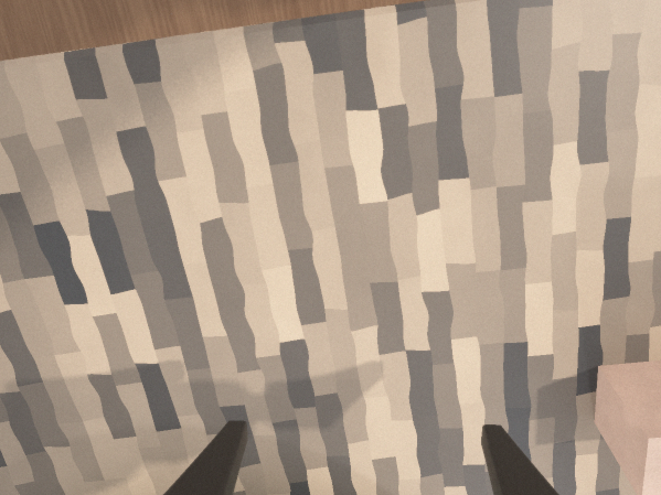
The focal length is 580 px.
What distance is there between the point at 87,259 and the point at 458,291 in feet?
0.433

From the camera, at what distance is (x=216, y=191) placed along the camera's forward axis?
197mm

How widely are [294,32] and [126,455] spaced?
0.179m

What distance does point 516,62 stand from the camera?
6.98 inches

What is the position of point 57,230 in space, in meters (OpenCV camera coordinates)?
(-0.093, -0.006, 0.204)

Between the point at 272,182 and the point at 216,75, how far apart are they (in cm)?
3.8

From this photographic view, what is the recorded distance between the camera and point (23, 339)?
0.726 feet

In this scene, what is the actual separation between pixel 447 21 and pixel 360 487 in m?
0.186

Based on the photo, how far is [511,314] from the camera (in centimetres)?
21.1

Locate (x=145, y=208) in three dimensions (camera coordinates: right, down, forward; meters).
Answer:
(-0.063, -0.013, 0.200)

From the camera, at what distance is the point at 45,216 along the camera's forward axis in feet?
0.663

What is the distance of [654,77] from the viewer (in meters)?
0.177

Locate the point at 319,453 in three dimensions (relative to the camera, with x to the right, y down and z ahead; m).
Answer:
(-0.004, 0.084, 0.239)

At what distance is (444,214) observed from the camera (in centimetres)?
19.7

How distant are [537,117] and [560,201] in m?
0.030

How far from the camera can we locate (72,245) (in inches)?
8.11

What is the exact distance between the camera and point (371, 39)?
17.6 centimetres
